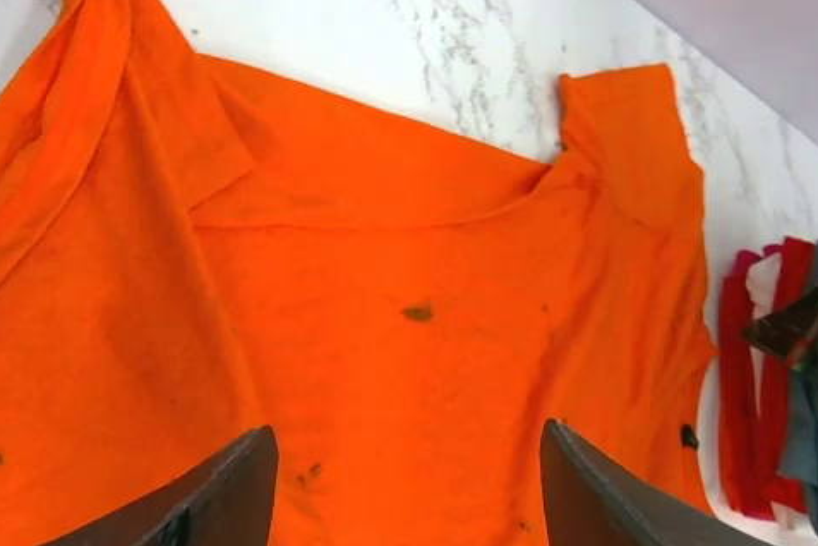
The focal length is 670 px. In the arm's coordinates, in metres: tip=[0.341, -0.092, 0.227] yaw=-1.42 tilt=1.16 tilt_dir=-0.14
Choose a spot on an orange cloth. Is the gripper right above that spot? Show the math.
Orange cloth: pixel (175, 251)
Where the gripper would land: (168, 469)
Offset right in the picture ≈ -0.008 m
Offset up in the picture ≈ 0.102 m
Picture right, in the arm's axes = (cos(yaw), sin(yaw)) = (cos(-1.42), sin(-1.42)) = (0.150, -0.989)
Picture up, in the arm's axes = (-sin(yaw), cos(yaw)) = (0.989, 0.150)
Move = offset right × picture right + offset up × picture up = -0.008 × (0.150, -0.989) + 0.102 × (0.989, 0.150) = (0.100, 0.023) m
Goal = tip + move = (0.341, -0.092) + (0.100, 0.023) = (0.441, -0.069) m
Distance to move = √(0.100² + 0.023²) = 0.103 m
Lined up (within 0.02 m)? 0.103 ≥ 0.02, so no
